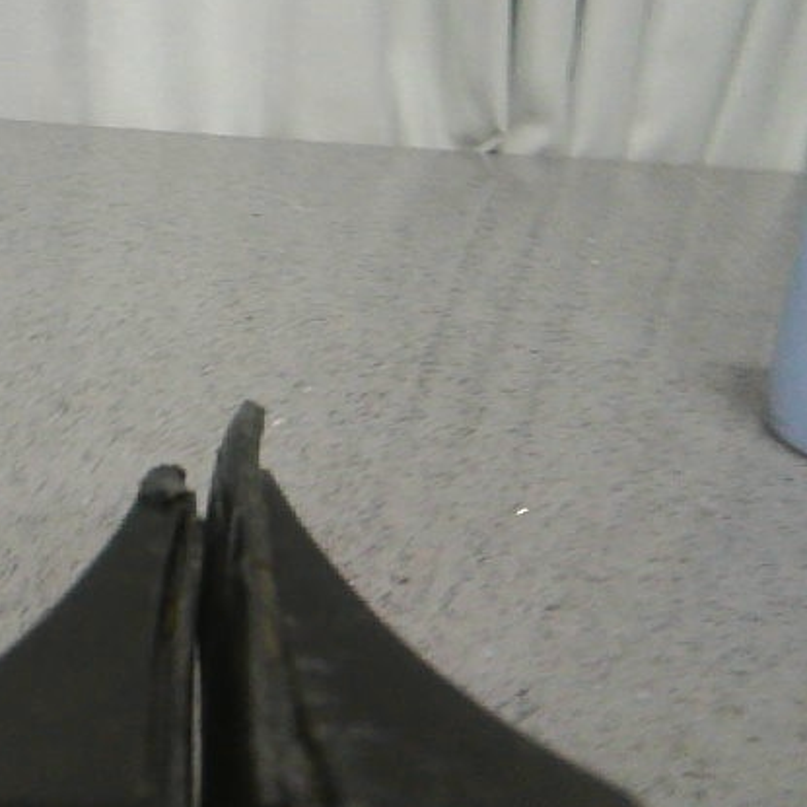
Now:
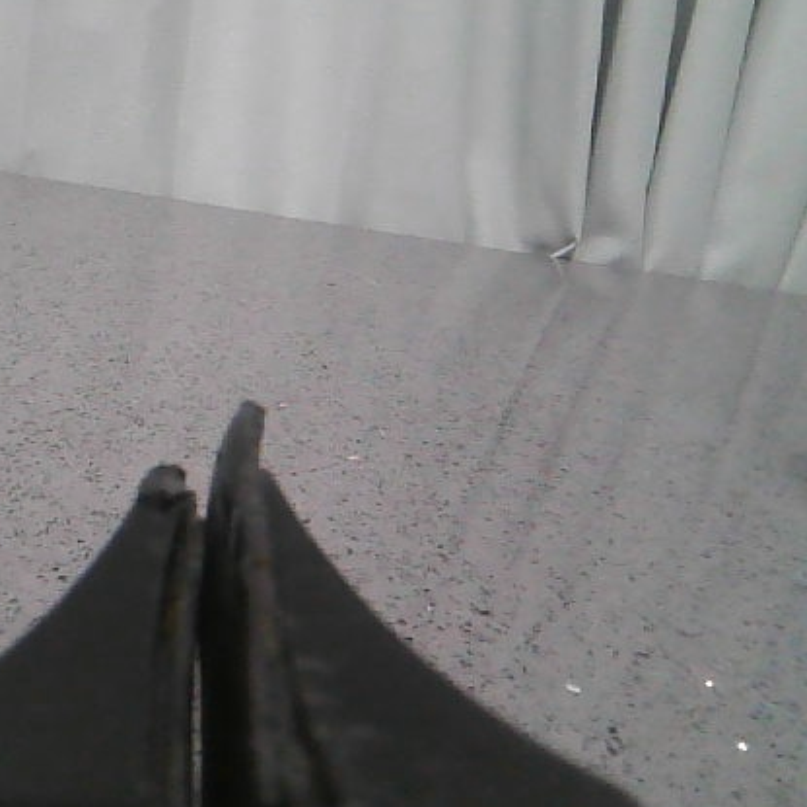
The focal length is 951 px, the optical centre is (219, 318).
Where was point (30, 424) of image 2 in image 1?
out of view
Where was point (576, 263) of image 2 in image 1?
[504, 156]
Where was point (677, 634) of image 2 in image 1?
[588, 579]
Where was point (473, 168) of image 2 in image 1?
[395, 68]
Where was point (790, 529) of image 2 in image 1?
[699, 446]
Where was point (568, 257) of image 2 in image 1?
[496, 150]
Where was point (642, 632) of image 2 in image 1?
[554, 580]
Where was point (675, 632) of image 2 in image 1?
[586, 577]
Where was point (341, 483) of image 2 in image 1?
[268, 451]
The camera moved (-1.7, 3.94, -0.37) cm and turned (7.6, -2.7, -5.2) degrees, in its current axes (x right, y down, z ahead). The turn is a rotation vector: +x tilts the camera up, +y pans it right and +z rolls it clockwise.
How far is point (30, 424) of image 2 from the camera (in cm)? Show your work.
Same point in image 1: out of view, so can't triangulate
Depth ≈ 36.6 cm
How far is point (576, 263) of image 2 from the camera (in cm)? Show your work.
Same point in image 1: (504, 156)
Lens distortion: small
Without the rotation = (504, 156) rotated by (-7.6, 2.7, 5.2) degrees = (558, 311)
Shift in y = 311 - 263 = 48 px
Pixels from centre = 311 - 318 = -7 px
Depth = (focal length * move down - pixels from centre * move ahead) / shift = (951 * 3.94 - (-7) * (-0.37)) / 48 = (3746.94 - 2.59) / 48 = 3744.35 / 48 = 78.0 cm
